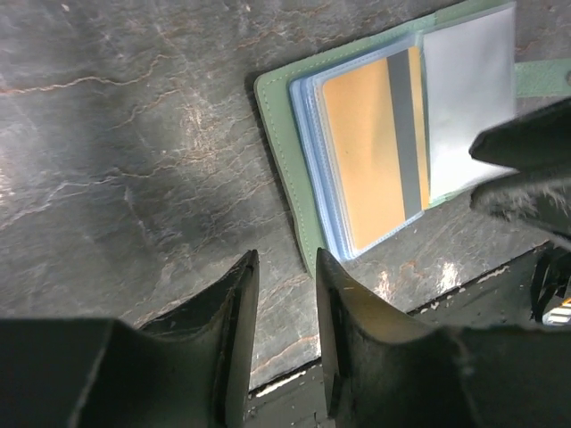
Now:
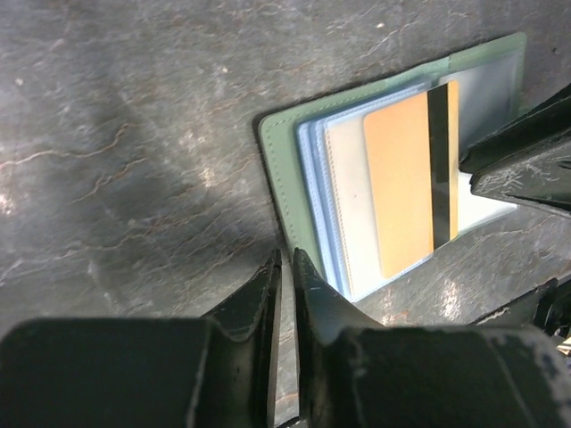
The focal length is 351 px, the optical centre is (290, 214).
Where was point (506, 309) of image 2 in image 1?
[506, 268]
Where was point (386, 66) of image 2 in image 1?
[394, 14]
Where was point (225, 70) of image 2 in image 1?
[248, 9]
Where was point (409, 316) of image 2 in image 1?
[416, 266]
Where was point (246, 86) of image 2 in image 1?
[267, 25]
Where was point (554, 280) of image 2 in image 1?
[551, 242]
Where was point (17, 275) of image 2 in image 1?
[62, 197]
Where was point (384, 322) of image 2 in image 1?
[393, 270]
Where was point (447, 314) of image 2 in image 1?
[451, 268]
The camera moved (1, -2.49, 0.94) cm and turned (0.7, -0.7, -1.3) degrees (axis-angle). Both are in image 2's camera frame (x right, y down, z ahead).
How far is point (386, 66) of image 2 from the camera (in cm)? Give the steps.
Same point in image 1: (394, 14)
Lens distortion: small
Corrected for the turn = (394, 14) rotated by (-0.7, 0.7, 1.3) degrees = (402, 21)
Shift in y = 21 - 66 = -45 px
Pixels from centre = 21 - 214 = -193 px
Depth = (focal length * move down - pixels from centre * move ahead) / shift = (351 * (-2.49) - (-193) * 0.94) / (-45) = (-873.99 - (-181.42)) / (-45) = -692.57 / (-45) = 15.4 cm
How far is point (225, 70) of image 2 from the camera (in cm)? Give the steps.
Same point in image 1: (248, 9)
Lens distortion: small
Corrected for the turn = (248, 9) rotated by (-0.7, 0.7, 1.3) degrees = (257, 14)
Shift in y = 14 - 70 = -56 px
Pixels from centre = 14 - 214 = -200 px
Depth = (focal length * move down - pixels from centre * move ahead) / shift = (351 * (-2.49) - (-200) * 0.94) / (-56) = (-873.99 - (-188)) / (-56) = -685.99 / (-56) = 12.2 cm
